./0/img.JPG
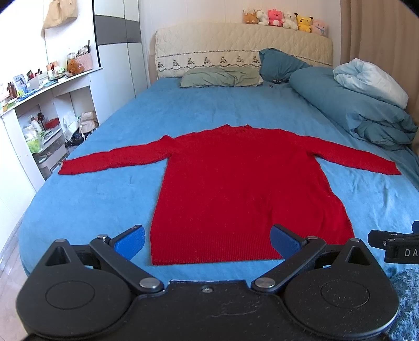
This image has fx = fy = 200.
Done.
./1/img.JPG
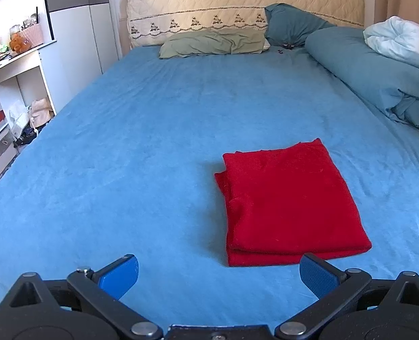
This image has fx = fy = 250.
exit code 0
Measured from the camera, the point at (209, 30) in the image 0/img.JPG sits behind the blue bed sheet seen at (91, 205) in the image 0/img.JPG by 36 inches.
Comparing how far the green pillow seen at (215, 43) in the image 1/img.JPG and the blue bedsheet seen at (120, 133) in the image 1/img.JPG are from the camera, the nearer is the blue bedsheet.
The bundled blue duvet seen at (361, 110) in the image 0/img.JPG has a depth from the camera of 23 inches.
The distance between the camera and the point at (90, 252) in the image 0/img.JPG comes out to 3 inches.
